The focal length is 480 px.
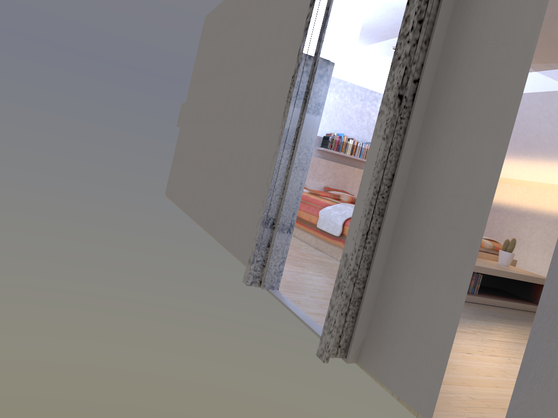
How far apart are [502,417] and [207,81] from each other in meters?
4.59

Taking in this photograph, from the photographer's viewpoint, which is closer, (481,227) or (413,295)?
(481,227)

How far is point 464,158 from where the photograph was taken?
5.28ft

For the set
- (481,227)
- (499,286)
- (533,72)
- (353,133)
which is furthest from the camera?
(353,133)

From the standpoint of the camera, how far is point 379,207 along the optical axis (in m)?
1.88

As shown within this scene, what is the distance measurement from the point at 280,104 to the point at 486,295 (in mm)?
2440

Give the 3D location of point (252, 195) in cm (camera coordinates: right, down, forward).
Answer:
(-19, -10, 340)

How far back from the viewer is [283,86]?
3.26 meters

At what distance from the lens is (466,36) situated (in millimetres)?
1716

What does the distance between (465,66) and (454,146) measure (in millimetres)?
287

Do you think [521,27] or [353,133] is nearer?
[521,27]

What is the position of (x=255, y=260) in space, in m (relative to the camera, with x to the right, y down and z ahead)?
(-0.13, 0.29, 2.70)

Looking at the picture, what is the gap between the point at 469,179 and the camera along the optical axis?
157 centimetres

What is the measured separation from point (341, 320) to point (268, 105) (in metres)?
1.99

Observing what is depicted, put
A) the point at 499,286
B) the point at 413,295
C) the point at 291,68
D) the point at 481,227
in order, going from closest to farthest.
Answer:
the point at 481,227 → the point at 413,295 → the point at 291,68 → the point at 499,286

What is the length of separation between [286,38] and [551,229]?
4.42 metres

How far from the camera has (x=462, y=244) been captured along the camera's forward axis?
154 cm

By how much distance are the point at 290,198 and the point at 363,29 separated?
3339 mm

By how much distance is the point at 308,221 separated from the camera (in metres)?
4.95

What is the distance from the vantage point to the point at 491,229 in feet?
22.2

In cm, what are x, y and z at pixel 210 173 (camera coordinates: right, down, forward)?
(-64, -33, 455)

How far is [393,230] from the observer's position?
1881mm
